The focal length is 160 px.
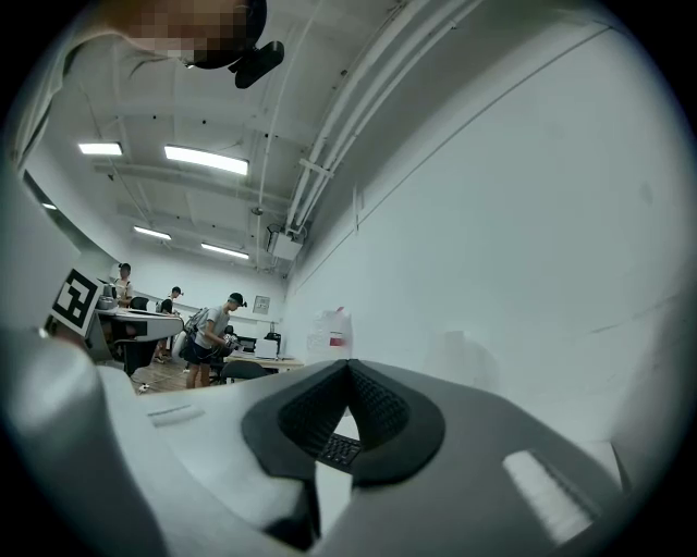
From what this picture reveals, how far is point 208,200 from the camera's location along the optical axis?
2.756 metres

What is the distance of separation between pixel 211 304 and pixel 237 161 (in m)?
4.534

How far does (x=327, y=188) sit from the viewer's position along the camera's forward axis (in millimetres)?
2851

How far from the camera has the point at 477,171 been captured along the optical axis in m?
0.569

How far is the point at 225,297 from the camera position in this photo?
4482 millimetres

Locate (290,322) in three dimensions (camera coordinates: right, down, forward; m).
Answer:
(-1.376, 1.125, 3.753)

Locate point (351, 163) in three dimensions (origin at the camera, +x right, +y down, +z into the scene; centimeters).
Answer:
(5.6, -169.6, 220.3)

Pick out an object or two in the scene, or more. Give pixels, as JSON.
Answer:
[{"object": "keyboard", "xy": [338, 448]}]

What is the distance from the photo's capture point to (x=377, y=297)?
106.6 centimetres

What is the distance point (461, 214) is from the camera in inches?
25.08

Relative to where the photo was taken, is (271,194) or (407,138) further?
(271,194)

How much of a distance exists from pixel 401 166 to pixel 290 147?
2.059 meters

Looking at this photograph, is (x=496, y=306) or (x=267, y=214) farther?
(x=267, y=214)

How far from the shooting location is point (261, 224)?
135.26 inches

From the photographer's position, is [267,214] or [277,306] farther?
[277,306]

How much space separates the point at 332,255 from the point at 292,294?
2.606 metres

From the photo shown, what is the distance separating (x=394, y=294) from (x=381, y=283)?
15.3cm

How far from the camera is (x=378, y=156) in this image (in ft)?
5.038
